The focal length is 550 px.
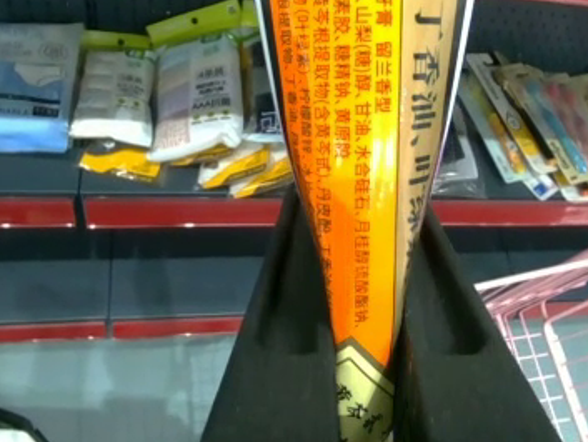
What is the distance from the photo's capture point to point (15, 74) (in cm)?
69.7

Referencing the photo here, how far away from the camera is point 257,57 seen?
2.393 feet

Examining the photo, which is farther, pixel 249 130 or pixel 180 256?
pixel 180 256

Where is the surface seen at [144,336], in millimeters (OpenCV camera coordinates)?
(-291, 223, 1068)

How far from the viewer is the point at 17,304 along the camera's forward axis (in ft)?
3.280

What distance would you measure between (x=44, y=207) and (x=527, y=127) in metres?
0.705

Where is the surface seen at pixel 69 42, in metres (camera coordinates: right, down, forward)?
(-0.307, -0.243, 0.744)

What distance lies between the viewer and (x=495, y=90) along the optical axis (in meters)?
0.861

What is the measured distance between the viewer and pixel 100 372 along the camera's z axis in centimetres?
107.9

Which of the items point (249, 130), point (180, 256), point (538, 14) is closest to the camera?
point (249, 130)

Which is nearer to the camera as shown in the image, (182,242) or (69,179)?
(69,179)

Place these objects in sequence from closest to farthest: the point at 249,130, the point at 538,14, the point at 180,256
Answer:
the point at 249,130 < the point at 538,14 < the point at 180,256

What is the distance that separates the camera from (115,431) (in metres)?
1.052

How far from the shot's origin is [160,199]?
2.332 ft

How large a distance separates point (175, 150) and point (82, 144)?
0.125 meters

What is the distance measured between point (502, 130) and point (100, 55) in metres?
0.598

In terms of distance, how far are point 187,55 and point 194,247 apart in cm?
45.1

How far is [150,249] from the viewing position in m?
1.078

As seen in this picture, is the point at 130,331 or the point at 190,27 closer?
the point at 190,27

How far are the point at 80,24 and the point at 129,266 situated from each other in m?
0.467

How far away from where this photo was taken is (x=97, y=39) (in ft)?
2.538

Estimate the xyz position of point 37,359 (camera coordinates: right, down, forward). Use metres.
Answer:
(-0.494, 0.266, 1.065)

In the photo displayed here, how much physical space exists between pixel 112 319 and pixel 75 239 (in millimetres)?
173
